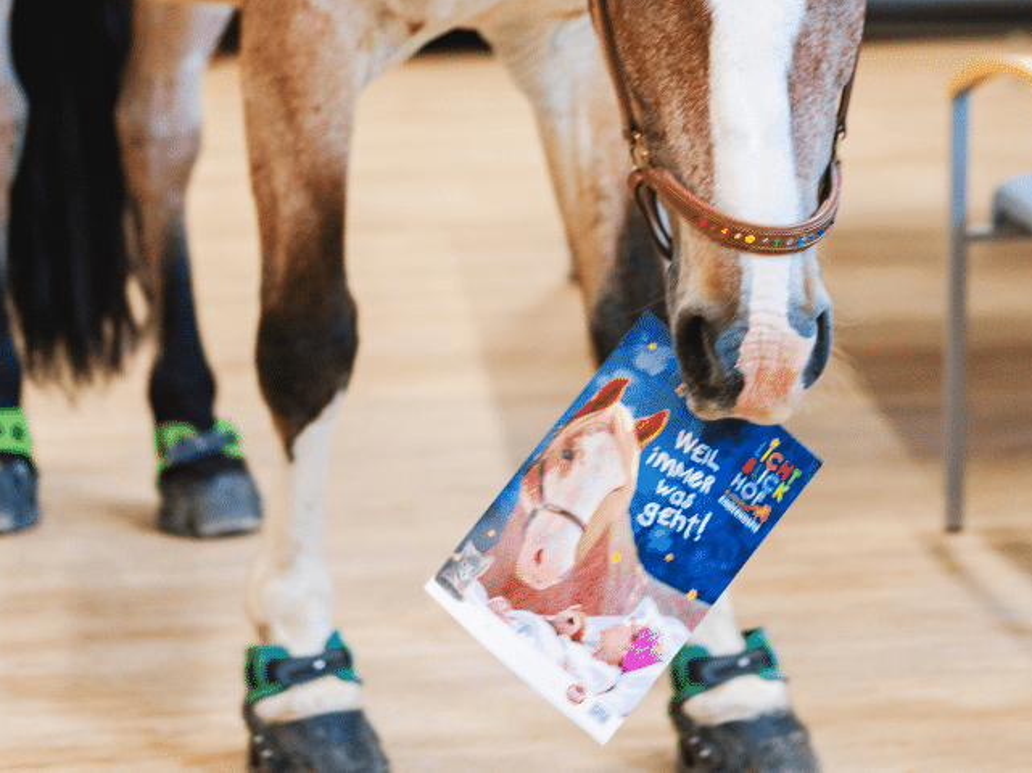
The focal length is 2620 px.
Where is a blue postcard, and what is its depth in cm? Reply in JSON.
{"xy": [620, 535], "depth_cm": 223.4}
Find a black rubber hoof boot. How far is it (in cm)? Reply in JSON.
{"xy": [208, 498], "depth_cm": 312.6}
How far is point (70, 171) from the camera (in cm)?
317.9
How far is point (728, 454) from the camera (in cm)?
222.7
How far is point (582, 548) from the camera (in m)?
2.23
